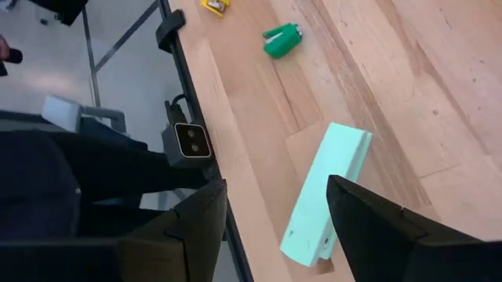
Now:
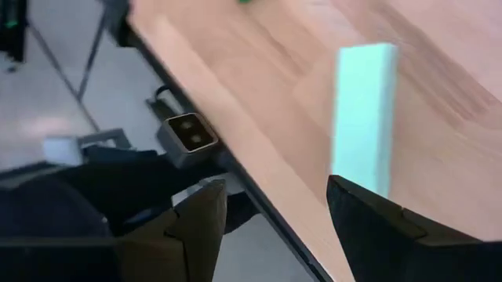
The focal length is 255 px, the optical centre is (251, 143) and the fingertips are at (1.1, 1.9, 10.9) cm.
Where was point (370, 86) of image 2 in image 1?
[343, 157]
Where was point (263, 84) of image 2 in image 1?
[265, 125]
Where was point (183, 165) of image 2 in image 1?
[176, 166]
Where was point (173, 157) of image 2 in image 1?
[170, 156]
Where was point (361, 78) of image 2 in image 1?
[338, 149]
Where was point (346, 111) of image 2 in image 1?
[319, 169]
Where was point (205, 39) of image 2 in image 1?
[234, 73]
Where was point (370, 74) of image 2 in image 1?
[345, 149]
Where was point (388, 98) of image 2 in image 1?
[355, 169]
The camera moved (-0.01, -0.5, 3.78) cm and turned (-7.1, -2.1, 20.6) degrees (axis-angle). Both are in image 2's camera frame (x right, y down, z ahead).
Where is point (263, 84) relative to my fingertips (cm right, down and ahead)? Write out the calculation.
Match in image 1: (265, 125)
Lens distortion: small
Without the rotation = (265, 125) rotated by (7.1, 2.1, -20.6) degrees = (261, 88)
Disparity in y = 88 - 84 = 4 px, too small to triangulate
Depth by eye: about 23.2 cm
Right of the camera = (x - centre x) * depth / focal length = (263 - 251) * 23.2 / 255 = 1.1 cm
Down from the camera = (y - centre y) * depth / focal length = (84 - 143) * 23.2 / 255 = -5.4 cm
Offset = (right, down, depth) - fingertips = (1.1, -5.4, 23.2) - (1.1, 1.9, 10.9) = (0.0, -7.3, 12.3) cm
If I closed now, would that point be between the fingertips? no
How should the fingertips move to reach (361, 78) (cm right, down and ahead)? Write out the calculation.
Match in image 1: (338, 149)
Lens distortion: small
Without the rotation = (338, 149) rotated by (7.1, 2.1, -20.6) degrees = (340, 84)
Disparity in x = 340 - 361 = -21 px
Pixels from centre = 340 - 251 = 89 px
Depth = (focal length * move right - pixels from centre * move ahead) / disparity = (255 * (-0.01) - 89 * 3.78) / (-21) = (-2.55 - 336.42) / (-21) = -338.97 / (-21) = 16.1 cm
Right of the camera = (x - centre x) * depth / focal length = (361 - 251) * 16.1 / 255 = 6.9 cm
Down from the camera = (y - centre y) * depth / focal length = (78 - 143) * 16.1 / 255 = -4.1 cm
Offset = (right, down, depth) - fingertips = (6.9, -4.1, 16.1) - (1.1, 1.9, 10.9) = (5.8, -6.0, 5.2) cm
If I closed now, would that point be between the fingertips? no
